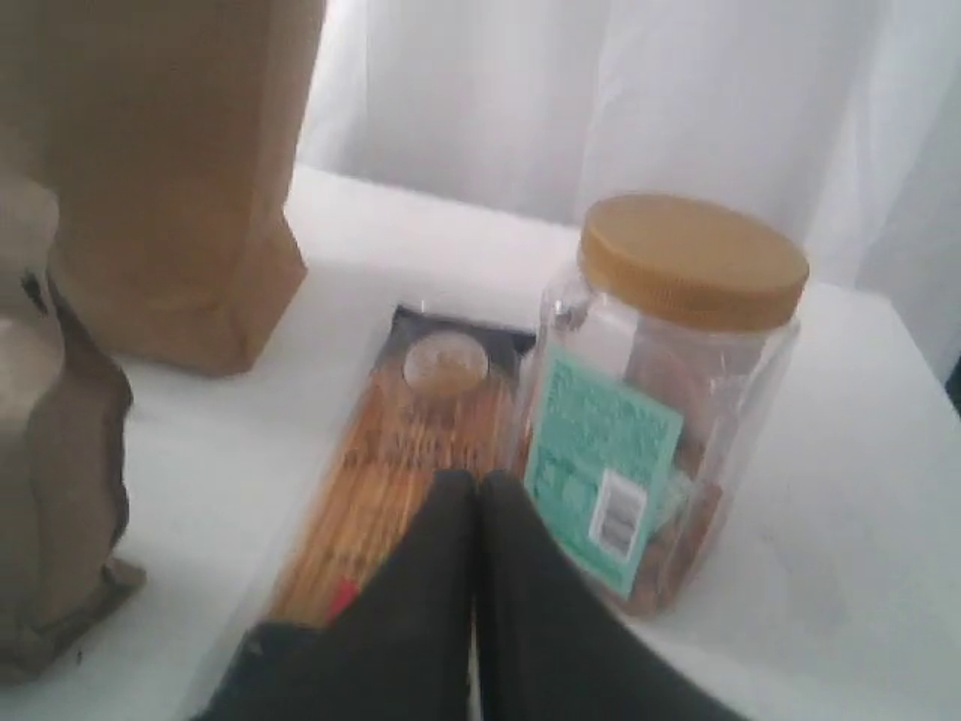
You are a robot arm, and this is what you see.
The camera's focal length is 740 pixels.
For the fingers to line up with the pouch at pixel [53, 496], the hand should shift 14.7 cm left.
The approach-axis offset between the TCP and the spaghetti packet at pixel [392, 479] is 21.3 cm.
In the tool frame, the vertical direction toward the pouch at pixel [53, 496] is down.
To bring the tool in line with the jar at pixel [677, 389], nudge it right.
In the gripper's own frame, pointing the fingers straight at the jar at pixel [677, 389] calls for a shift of 8.2 cm right and 5.4 cm down.
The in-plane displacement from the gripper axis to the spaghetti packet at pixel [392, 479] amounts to 3.9 cm left and 12.4 cm down.
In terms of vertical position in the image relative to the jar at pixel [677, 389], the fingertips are further down.
